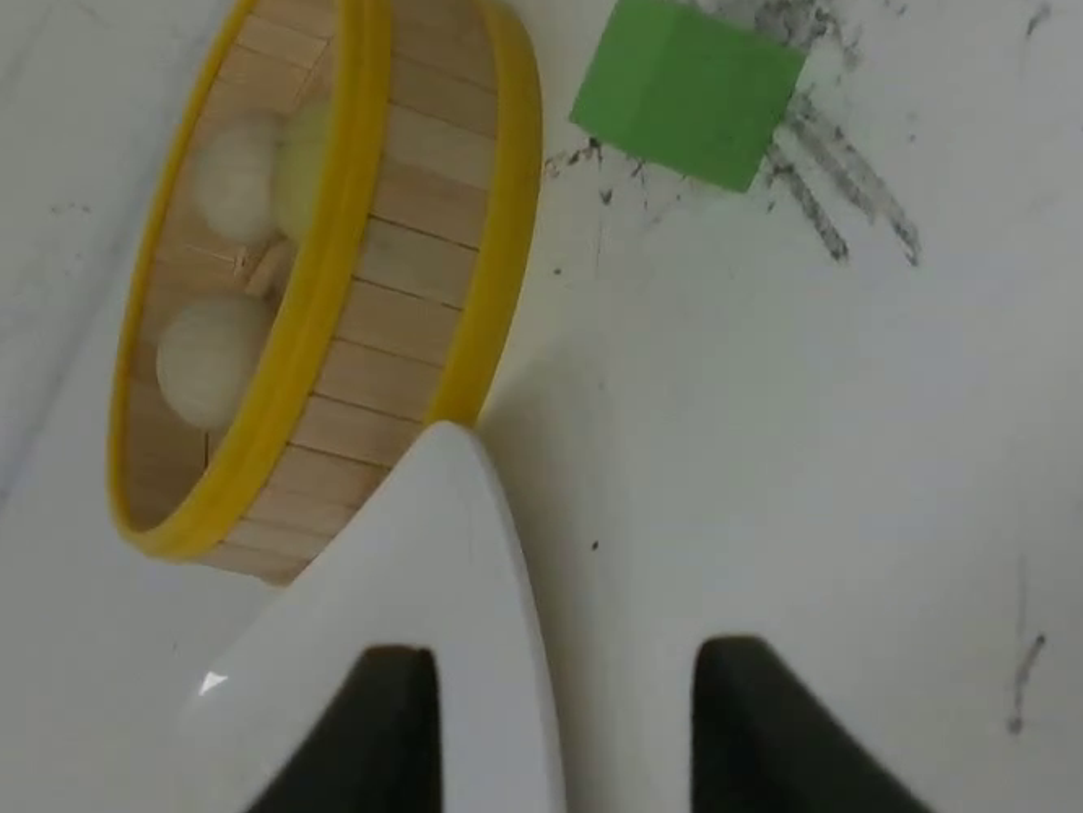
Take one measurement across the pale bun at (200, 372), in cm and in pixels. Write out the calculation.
Actual span: about 5.1 cm
Edges: (182, 421), (231, 291)
Span in pixels = sqrt((231 - 182)^2 + (421 - 291)^2) = 139 px
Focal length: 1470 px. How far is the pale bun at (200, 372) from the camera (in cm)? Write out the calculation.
Distance from the camera = focal length * actual span / span in pixels = 1470 * 5.1 / 139 = 53.9 cm
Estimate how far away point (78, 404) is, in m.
0.992
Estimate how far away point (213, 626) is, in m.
0.608
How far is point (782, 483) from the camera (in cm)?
30.2
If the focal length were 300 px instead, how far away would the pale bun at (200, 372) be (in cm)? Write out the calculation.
Distance from the camera = focal length * actual span / span in pixels = 300 * 5.1 / 139 = 11.0 cm
